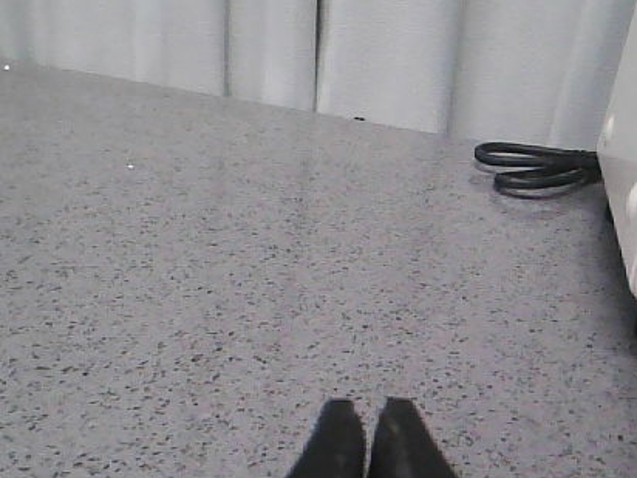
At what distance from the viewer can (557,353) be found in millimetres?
320

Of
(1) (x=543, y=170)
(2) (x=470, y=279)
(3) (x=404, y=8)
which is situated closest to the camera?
(2) (x=470, y=279)

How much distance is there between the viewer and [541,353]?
0.319m

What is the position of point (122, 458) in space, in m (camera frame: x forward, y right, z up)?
(0.249, -0.062, -0.070)

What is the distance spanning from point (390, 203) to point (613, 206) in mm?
131

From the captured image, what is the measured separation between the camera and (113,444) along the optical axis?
0.835ft

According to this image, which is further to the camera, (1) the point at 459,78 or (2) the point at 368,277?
(1) the point at 459,78

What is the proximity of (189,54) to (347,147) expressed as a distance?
0.161 metres

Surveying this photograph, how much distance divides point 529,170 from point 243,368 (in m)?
0.288

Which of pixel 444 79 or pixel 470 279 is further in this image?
pixel 444 79

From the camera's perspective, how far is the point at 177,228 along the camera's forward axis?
0.405 m

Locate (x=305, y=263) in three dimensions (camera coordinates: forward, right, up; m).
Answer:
(0.380, -0.006, -0.012)

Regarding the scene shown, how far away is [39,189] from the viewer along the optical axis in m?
0.438

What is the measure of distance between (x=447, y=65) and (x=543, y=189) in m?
0.132

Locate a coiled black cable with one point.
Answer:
(540,169)

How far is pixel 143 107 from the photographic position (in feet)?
1.950

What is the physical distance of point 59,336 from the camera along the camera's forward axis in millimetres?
309

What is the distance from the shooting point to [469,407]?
0.928 ft
